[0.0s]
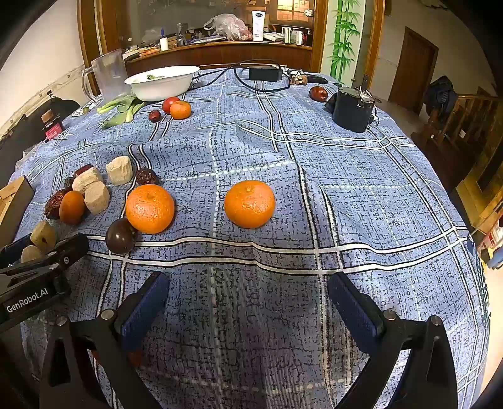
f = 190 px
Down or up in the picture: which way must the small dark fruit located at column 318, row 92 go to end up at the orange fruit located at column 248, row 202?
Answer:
down
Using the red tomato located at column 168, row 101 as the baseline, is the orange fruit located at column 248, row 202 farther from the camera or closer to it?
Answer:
closer
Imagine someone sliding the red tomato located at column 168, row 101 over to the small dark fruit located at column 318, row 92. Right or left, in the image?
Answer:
right
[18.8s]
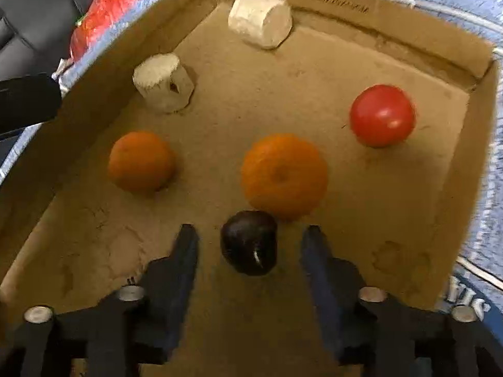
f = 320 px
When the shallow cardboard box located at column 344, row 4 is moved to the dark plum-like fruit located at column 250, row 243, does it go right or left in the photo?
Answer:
left
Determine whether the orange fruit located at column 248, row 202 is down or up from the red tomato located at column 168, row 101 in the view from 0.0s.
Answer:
down
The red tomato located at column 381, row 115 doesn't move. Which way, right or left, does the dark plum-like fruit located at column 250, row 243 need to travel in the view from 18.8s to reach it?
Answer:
right
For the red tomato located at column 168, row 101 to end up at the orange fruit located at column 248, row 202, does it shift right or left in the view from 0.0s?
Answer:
right
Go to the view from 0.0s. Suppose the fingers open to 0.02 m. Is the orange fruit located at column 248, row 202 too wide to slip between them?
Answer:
yes
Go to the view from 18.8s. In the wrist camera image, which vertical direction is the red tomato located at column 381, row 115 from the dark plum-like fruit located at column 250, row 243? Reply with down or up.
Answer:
up
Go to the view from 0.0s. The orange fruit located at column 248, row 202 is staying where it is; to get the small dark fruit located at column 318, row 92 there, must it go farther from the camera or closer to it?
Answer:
closer
